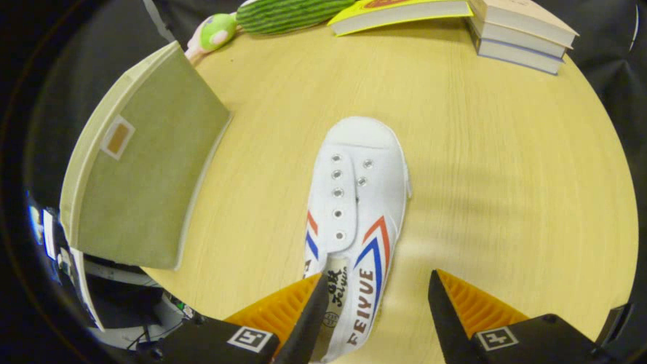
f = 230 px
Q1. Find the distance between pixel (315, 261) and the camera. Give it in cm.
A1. 16.8 centimetres

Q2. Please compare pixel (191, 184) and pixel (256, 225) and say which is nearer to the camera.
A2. Pixel (256, 225)

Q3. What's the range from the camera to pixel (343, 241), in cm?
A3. 16.8 centimetres

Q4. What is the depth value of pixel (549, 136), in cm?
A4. 18.7 centimetres

